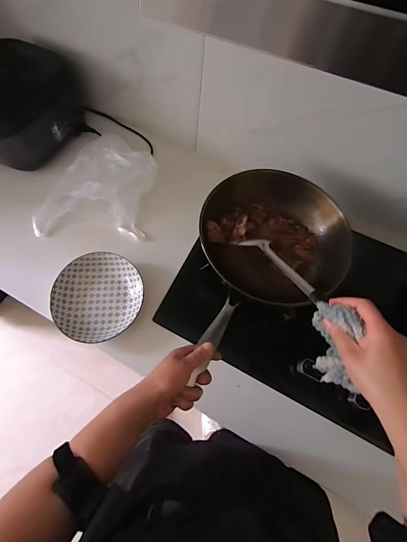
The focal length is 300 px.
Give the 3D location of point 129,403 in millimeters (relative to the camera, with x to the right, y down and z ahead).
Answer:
(-99, 169, 403)

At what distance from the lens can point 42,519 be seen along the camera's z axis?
32.9 cm

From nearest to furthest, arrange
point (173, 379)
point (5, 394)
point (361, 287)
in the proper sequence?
point (173, 379) → point (361, 287) → point (5, 394)

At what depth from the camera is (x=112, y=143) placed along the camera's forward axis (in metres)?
0.747

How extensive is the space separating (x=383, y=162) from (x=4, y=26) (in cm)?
111.8

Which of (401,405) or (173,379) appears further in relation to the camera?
(173,379)

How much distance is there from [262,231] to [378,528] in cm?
47.6

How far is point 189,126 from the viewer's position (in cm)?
81.3

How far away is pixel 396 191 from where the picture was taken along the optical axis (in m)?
0.755

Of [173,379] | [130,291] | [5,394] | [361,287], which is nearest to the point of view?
[173,379]

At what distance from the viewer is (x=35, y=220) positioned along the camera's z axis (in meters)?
0.751

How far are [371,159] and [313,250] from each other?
1.028ft

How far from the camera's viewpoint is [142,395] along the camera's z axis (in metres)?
0.411

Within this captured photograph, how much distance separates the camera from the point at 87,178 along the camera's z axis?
771 millimetres

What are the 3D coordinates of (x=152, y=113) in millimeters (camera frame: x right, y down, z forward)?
(-152, -465, 797)

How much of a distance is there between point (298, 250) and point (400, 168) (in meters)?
0.333

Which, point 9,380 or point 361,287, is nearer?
point 361,287

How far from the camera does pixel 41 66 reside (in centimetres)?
60.7

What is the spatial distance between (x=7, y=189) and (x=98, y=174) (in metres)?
0.431

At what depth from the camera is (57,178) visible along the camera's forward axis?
932 millimetres

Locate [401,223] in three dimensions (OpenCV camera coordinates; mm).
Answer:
(486, -128, 773)

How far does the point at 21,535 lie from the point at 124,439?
124 millimetres

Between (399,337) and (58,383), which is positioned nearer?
(399,337)
